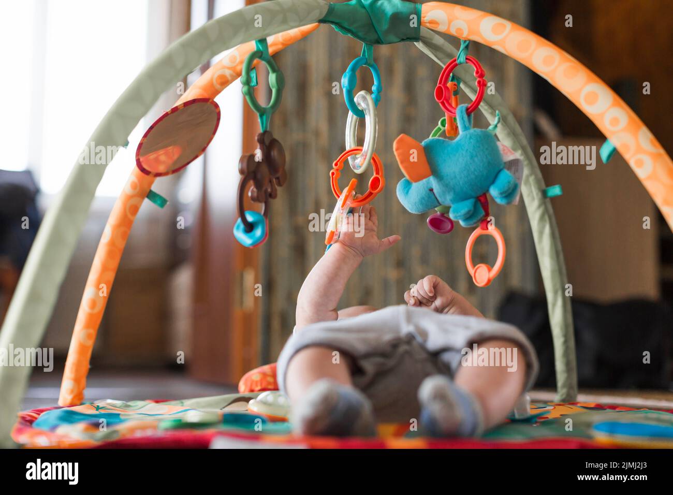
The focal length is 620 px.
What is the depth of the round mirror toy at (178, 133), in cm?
68.4
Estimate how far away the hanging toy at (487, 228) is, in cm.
68.6
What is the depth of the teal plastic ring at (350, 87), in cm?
72.3
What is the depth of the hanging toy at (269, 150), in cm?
66.8
